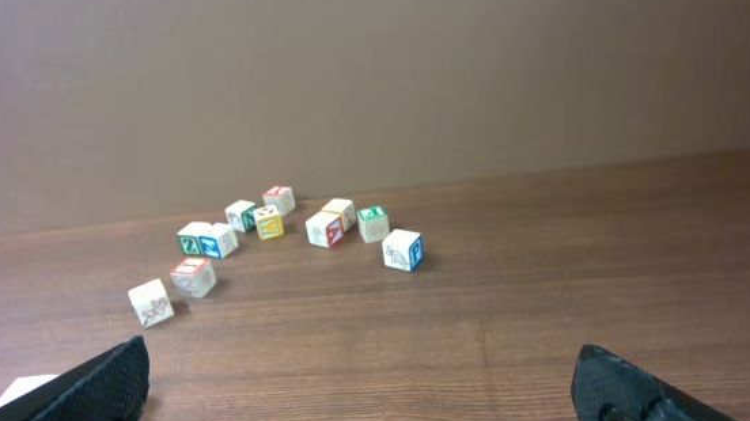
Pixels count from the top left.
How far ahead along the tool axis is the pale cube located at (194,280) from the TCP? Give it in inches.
11.9in.
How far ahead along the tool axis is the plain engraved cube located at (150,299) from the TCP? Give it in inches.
10.5in.
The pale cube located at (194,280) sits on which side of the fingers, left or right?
Left.
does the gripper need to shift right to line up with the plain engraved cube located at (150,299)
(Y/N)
N.
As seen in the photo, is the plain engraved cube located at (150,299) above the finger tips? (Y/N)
Y.
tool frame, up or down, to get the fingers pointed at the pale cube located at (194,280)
Down.
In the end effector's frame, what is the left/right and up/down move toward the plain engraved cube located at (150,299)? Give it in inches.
7.9in to the left, then 7.2in down.
